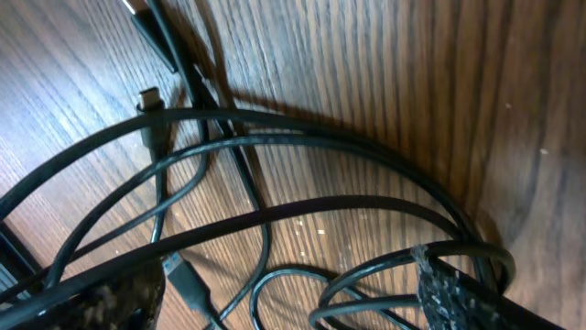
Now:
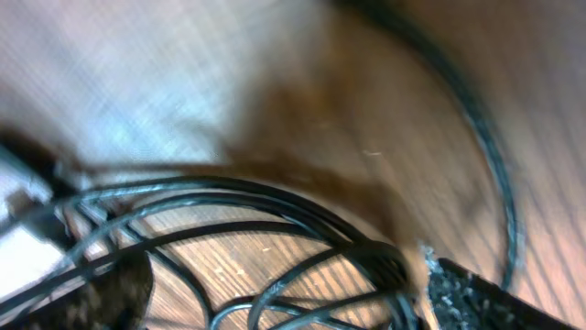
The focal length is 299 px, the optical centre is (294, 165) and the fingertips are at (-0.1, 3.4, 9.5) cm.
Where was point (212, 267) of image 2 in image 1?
[296, 217]
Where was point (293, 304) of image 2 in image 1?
[359, 290]
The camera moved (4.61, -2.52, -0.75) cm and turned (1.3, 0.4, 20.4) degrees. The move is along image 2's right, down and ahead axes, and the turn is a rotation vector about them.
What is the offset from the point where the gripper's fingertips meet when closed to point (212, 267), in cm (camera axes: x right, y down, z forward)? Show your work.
In image 1: (296, 217)
Lens distortion: small
Without the rotation = (296, 217) rotated by (-1.3, -0.4, -20.4) degrees = (313, 220)
Disparity in x = 313 − 212 = 101 px
Pixels from centre = 313 − 294 = 19 px
Depth = (focal length × move right − pixels from centre × move ahead) ÷ disparity = (299 × 4.61 − 19 × (-0.75)) ÷ 101 = (1378.39 − (-14.25)) ÷ 101 = 1392.64 ÷ 101 = 13.8 cm
Right of the camera = (x − centre x) × depth ÷ focal length = (212 − 294) × 13.8 ÷ 299 = -3.8 cm
Down from the camera = (y − centre y) × depth ÷ focal length = (267 − 165) × 13.8 ÷ 299 = 4.7 cm
From the fingertips = (right, down, depth) − fingertips = (-3.8, 4.7, 13.8) − (-0.1, 3.4, 9.5) = (-3.7, 1.3, 4.3) cm
Between the fingers? no
